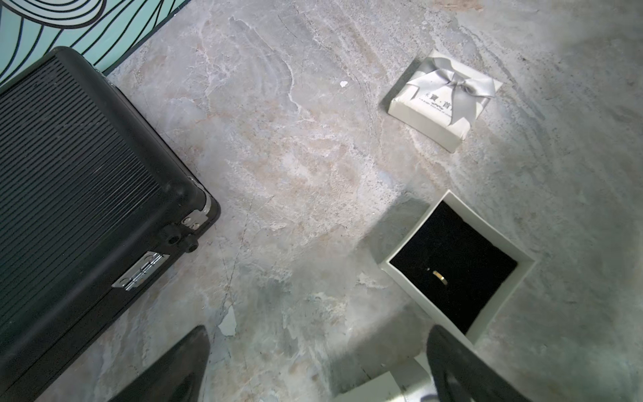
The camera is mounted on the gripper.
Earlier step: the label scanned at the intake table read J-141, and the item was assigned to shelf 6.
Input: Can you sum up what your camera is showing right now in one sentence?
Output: A black ridged case lies on a grey marbled surface near a white box lid with a silver bow and an open white box with a black lining that holds a small gold-coloured ring-like item, with another white item partly visible at the bottom edge.
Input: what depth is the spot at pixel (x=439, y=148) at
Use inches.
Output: 8.6
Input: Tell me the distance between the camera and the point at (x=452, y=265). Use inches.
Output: 6.7
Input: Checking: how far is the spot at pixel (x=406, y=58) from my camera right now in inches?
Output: 10.0
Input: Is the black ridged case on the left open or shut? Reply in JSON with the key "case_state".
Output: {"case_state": "shut"}
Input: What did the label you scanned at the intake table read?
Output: It read J-141.
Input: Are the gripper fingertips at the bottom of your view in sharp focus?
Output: No, they look dark and blurry.
